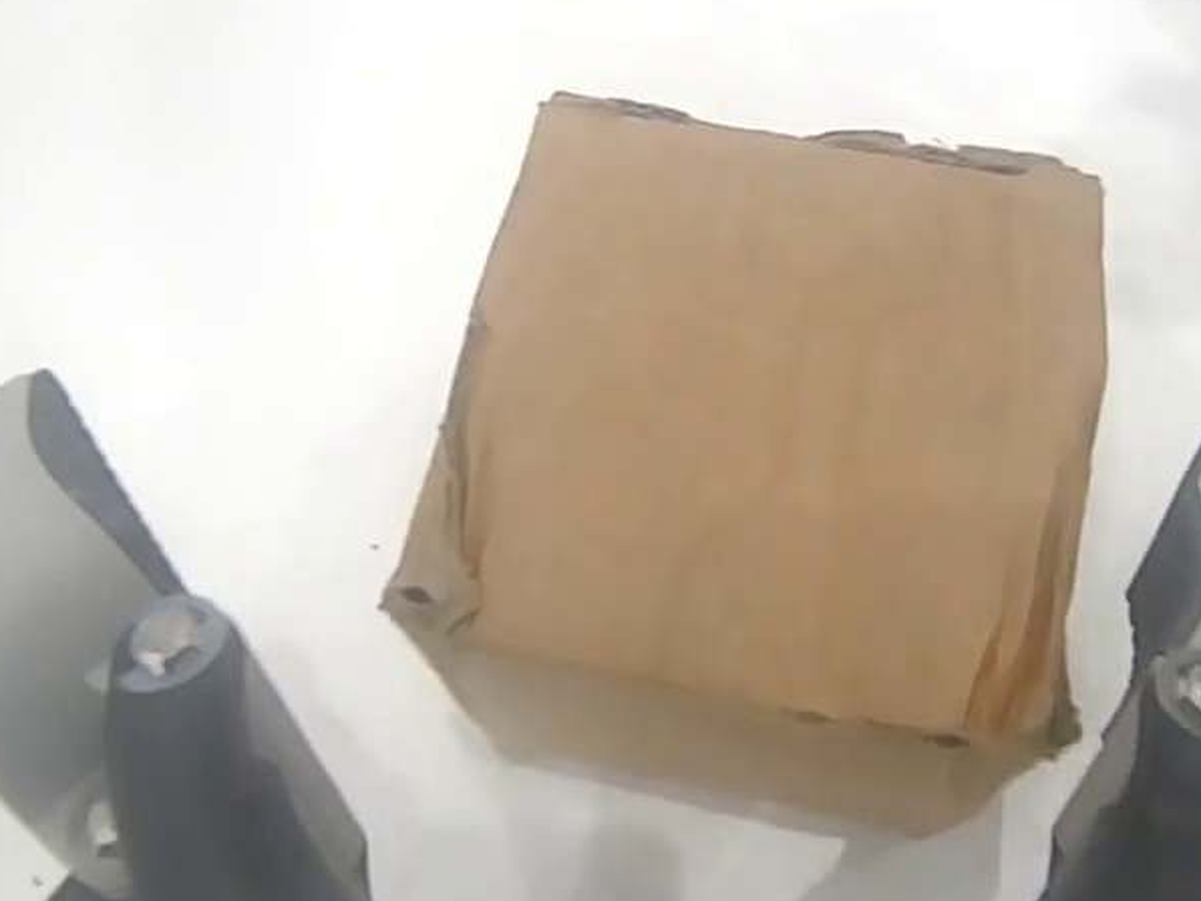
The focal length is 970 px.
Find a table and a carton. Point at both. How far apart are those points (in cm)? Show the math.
Table: at (61, 37), depth ≈ 27.3 cm
Carton: at (787, 453), depth ≈ 10.7 cm
Gap in the image plane ≈ 22.6 cm
Depth gap = 27.3 - 10.7 = 16.6 cm
Distance = sqrt(gap in the image plane^2 + depth gap^2) = sqrt(22.6^2 + 16.6^2) = 28.0 cm
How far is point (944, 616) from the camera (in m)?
0.100
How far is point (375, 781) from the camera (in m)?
0.171
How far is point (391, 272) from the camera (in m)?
0.229
